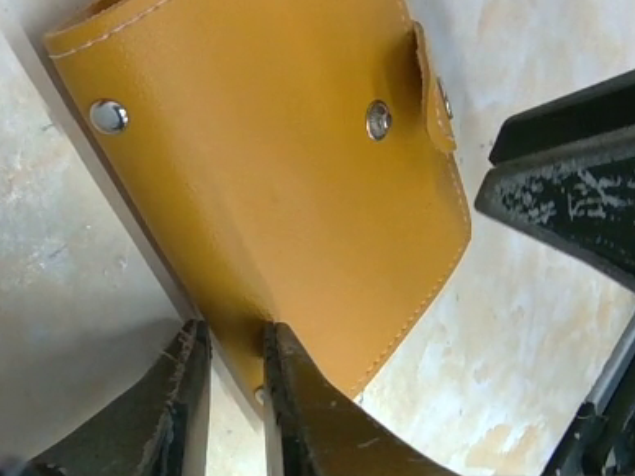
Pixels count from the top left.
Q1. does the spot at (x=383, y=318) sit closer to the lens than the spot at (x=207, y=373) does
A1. no

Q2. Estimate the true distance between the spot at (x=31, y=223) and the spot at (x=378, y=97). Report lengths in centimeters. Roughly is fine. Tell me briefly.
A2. Roughly 8 cm in a straight line.

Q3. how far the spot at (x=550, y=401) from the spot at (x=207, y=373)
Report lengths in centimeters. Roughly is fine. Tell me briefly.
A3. It's about 20 cm.

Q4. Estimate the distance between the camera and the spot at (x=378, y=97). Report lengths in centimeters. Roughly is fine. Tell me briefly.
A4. 16 cm or so.

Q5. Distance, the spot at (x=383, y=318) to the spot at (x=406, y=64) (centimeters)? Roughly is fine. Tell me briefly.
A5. roughly 6 cm

